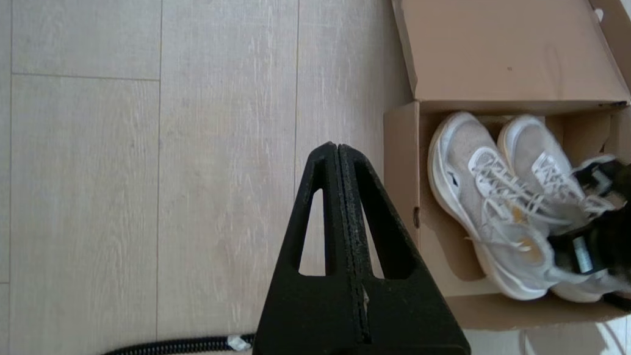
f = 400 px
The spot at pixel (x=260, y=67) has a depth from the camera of 611 mm.
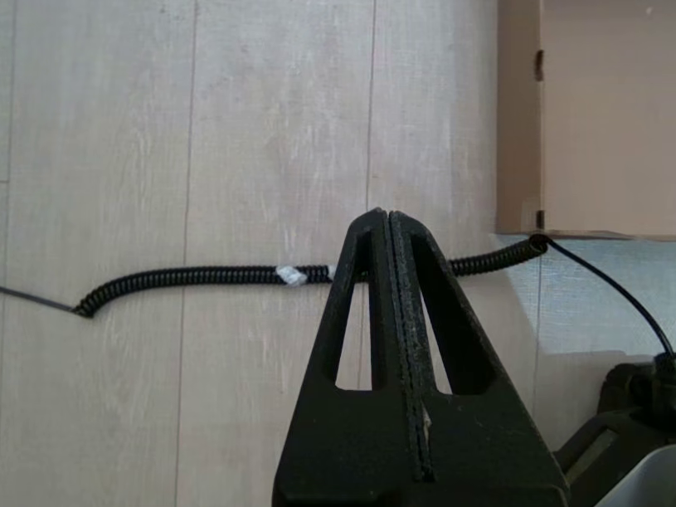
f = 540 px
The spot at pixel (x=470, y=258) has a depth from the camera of 624 mm.
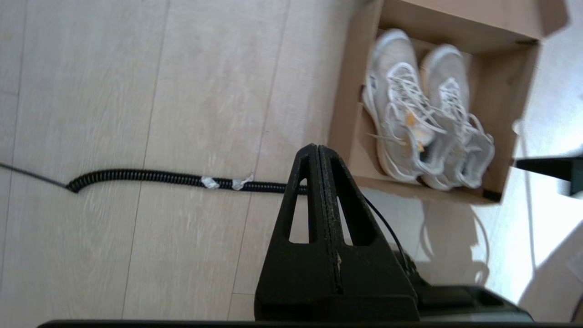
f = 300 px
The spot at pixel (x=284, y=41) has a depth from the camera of 571 mm.
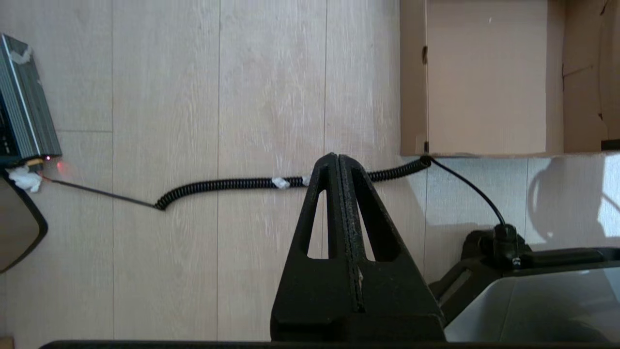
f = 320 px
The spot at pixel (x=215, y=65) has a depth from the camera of 621 mm.
